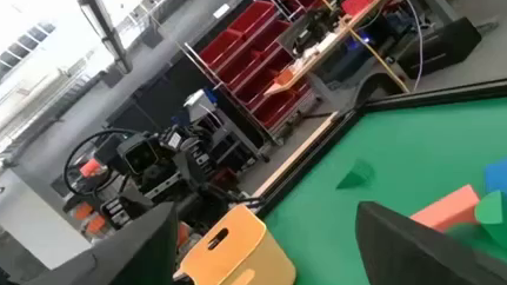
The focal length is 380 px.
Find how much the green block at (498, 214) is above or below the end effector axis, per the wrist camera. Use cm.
Down 9.0 cm.
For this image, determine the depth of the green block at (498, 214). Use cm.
28.5 cm.
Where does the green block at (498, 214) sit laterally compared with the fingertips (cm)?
Right 19.3 cm.
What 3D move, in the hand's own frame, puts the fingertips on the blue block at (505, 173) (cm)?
Right 23.4 cm / down 8.1 cm / forward 21.1 cm.
